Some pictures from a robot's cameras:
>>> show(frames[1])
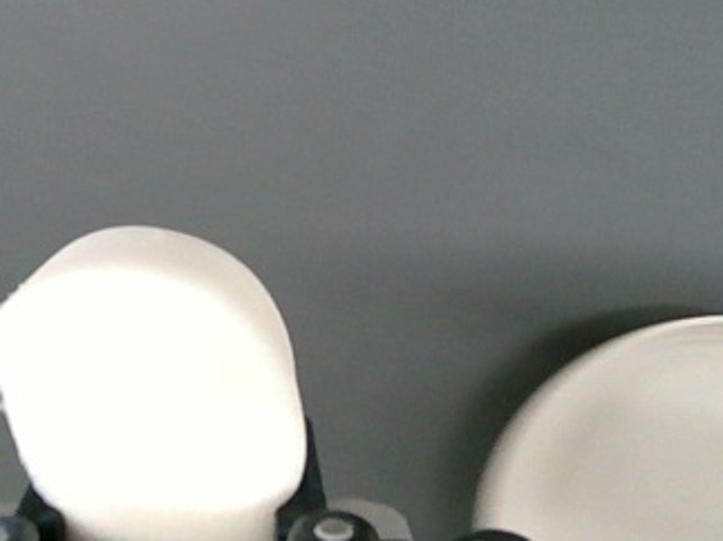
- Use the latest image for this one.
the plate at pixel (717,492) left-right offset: Right: 0.23 meters
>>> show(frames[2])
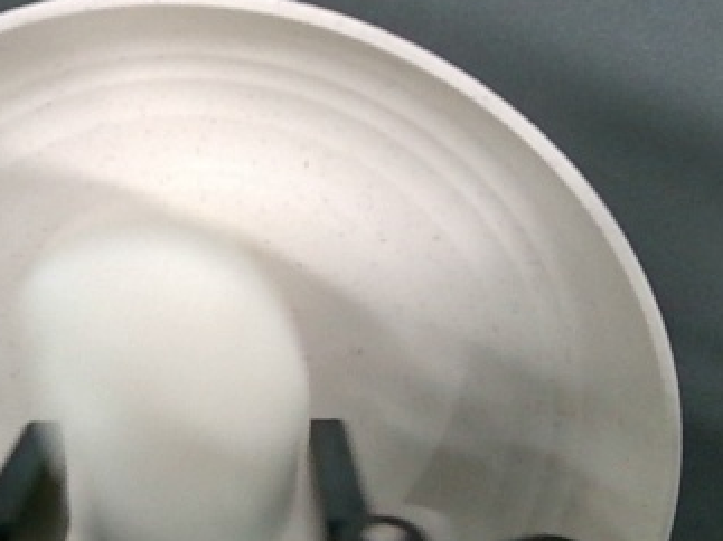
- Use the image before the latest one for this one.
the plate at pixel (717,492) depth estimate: 0.40 meters
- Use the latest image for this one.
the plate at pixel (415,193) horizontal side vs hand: Right
